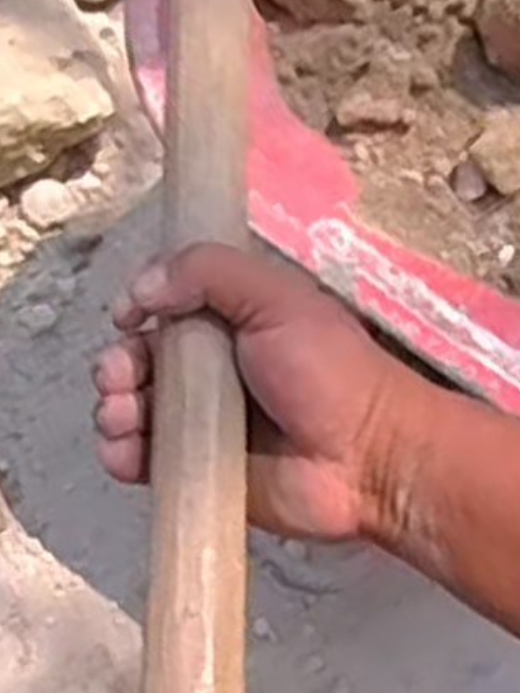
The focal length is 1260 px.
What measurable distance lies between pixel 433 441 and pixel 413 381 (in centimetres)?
2.9

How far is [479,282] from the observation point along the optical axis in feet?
2.85

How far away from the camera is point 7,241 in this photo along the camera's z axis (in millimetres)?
1368

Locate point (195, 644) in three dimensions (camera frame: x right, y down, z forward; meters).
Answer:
(-0.021, 0.097, 0.406)

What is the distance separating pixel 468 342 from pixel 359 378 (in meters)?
0.37

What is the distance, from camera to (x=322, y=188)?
878mm

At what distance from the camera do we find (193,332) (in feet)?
1.49

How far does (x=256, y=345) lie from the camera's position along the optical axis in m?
0.44

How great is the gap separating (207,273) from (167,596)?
0.373ft

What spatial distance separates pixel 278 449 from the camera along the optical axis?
459 mm

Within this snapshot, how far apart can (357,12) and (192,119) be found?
46.9cm

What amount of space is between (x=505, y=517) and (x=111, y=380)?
0.15 meters

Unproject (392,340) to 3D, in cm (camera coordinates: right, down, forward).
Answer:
(8.1, -0.3, 78.0)

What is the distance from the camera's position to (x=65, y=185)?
138.8cm

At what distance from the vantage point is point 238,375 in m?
0.45

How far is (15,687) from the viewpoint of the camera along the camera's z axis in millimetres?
1209

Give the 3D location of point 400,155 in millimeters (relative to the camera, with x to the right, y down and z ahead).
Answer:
(99, -134, 905)
